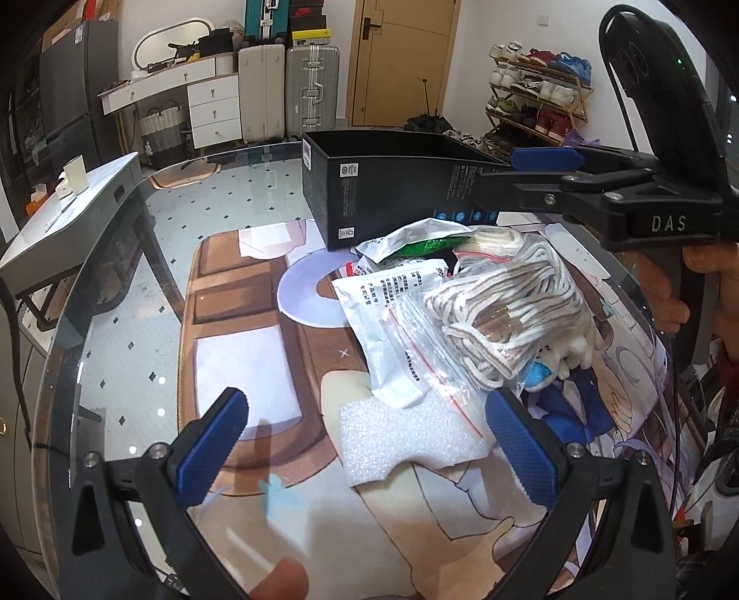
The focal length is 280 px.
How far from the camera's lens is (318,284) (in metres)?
0.193

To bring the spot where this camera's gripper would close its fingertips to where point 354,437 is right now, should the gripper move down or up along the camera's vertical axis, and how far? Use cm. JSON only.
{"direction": "down", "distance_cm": 1.8}

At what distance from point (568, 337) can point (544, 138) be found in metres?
1.625

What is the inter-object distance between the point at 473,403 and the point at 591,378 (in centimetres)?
12.3

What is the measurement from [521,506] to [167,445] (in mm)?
157

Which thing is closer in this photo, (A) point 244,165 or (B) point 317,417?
(B) point 317,417

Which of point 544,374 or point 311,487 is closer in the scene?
point 311,487

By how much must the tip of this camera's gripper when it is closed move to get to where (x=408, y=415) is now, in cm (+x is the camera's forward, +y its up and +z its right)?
(-1.3, -1.3, 1.8)

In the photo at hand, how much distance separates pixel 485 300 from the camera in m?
0.129

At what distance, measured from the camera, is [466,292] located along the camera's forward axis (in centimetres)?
13.0

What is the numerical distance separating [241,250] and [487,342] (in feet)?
0.627

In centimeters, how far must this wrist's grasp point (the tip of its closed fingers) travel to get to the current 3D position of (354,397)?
1.8

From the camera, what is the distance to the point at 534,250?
143 mm

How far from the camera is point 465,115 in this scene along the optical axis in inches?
76.25

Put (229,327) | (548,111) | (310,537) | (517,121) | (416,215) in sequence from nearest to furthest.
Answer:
(310,537), (229,327), (416,215), (548,111), (517,121)

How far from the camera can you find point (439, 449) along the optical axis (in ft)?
0.355

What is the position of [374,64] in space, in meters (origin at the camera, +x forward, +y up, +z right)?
(1.694, 1.977, 0.057)

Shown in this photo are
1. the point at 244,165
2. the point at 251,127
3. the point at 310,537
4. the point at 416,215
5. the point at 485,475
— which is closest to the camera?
the point at 310,537

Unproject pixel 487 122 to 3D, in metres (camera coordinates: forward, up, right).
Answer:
(1.748, 1.456, 0.946)

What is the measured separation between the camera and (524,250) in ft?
0.474

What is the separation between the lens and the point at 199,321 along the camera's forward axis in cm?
16.1

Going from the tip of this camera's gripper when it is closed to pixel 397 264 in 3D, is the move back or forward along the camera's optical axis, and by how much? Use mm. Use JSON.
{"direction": "forward", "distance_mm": 50}

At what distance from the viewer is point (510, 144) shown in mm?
1399

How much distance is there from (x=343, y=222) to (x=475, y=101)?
2432 mm

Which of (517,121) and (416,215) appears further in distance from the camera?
(517,121)

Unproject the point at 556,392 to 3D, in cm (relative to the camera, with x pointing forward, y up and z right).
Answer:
(14.9, -5.6, 12.3)

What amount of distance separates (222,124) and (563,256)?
6.421 feet
